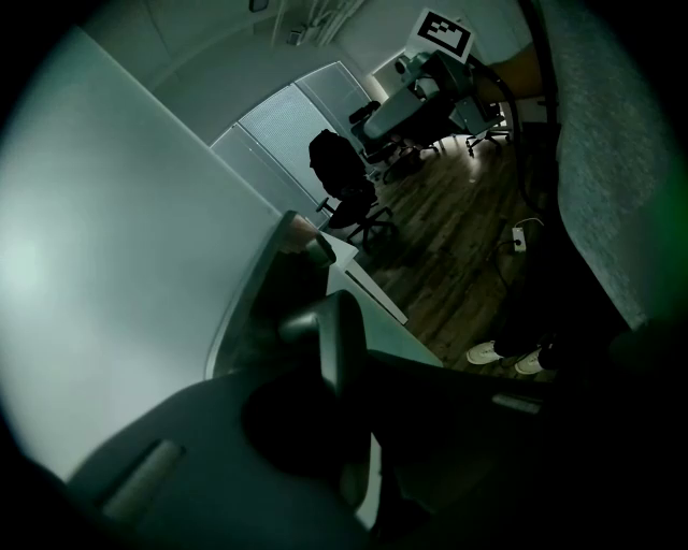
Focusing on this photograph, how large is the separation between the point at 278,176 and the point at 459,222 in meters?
2.409

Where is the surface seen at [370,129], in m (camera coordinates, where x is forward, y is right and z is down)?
(0.161, 0.033, -0.177)

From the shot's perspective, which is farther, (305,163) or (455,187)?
(305,163)

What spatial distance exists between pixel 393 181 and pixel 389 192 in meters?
0.311

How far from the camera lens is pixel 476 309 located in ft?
2.447

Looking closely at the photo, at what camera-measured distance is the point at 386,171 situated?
2205 mm

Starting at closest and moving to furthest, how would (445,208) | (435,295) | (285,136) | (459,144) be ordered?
(435,295)
(445,208)
(459,144)
(285,136)

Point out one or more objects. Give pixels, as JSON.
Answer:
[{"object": "dark handle lever", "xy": [337, 327]}]

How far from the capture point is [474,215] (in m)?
1.040

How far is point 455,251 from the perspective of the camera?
1.015m

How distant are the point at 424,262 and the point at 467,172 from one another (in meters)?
1.220

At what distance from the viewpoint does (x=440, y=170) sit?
1.607m

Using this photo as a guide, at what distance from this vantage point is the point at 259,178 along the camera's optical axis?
202.7 centimetres

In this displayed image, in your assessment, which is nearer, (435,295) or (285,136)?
(435,295)

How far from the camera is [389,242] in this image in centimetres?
152.6

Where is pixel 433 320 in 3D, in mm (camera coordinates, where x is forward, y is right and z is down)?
(883, 545, 302)

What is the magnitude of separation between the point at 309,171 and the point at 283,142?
60.4 cm

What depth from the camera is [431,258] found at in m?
1.127
